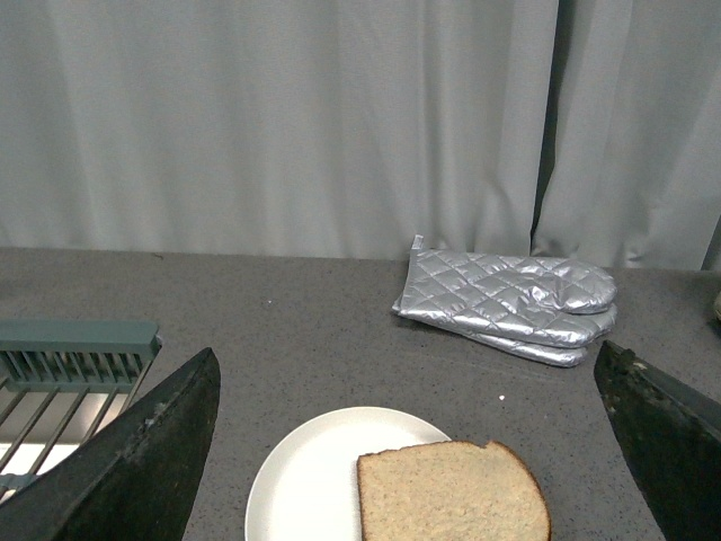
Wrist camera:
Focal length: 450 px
- In terms of distance from the camera, does pixel x=358, y=175 exceed pixel x=456, y=322? Return a boolean.
- True
- I'm wondering how far pixel x=281, y=140 is from pixel x=544, y=362. In centimetres, please. A rough figure will do. Reply in plain English.
- The distance is about 42 cm.
- Tell me if pixel x=294, y=464 is farther away than pixel x=328, y=44. Return a boolean.
- False
- Could you figure out which of pixel x=281, y=140 and pixel x=677, y=484 is farther away? Reply in plain English.
- Pixel x=281, y=140 is more distant.
- How far would I have to move to get from pixel x=456, y=322 to pixel x=358, y=175 in a straight line (centimetres)? A rough figure will do. Reply in plain English.
- Straight line: 24 cm.
- Less than 40 cm between the lens and pixel x=544, y=362? Return a boolean.
- False
- Distance from pixel x=677, y=484 to pixel x=294, y=464 (centimetres)? A rough figure will do. Reply in plain English.
- Looks like 35 cm.
